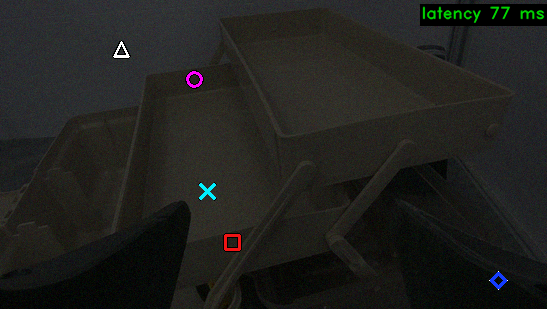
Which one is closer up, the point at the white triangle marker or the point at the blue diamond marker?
Closer: the point at the blue diamond marker
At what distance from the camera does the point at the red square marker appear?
Maybe 235 millimetres.
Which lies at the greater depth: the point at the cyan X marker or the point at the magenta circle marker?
The point at the magenta circle marker.
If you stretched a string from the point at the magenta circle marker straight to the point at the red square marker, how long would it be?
I get 364 millimetres.
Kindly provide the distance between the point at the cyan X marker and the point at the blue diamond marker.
Close to 291 millimetres.
